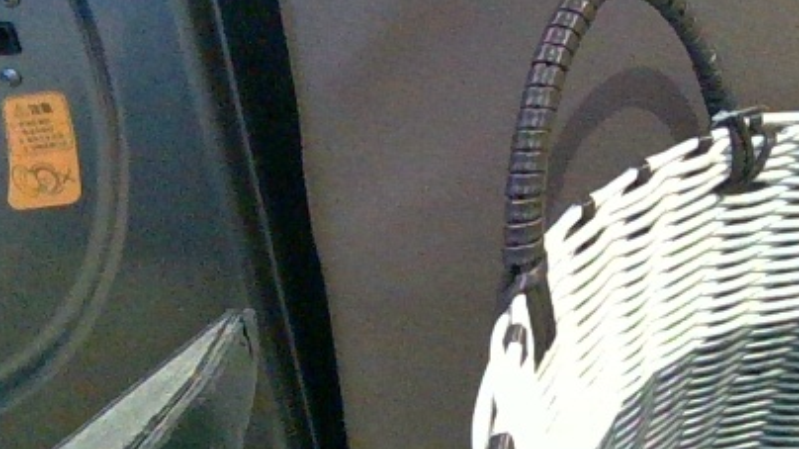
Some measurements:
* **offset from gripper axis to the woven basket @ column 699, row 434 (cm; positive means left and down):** -10.1, 27.6
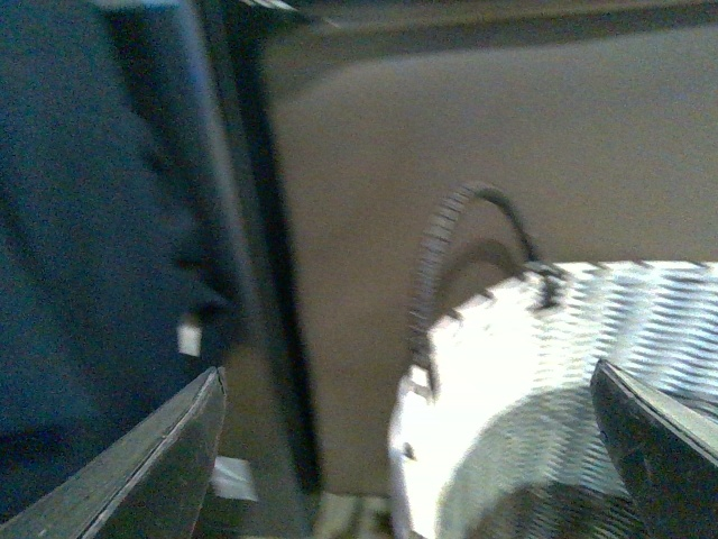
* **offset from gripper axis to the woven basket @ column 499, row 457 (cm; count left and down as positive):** -11.8, 27.4
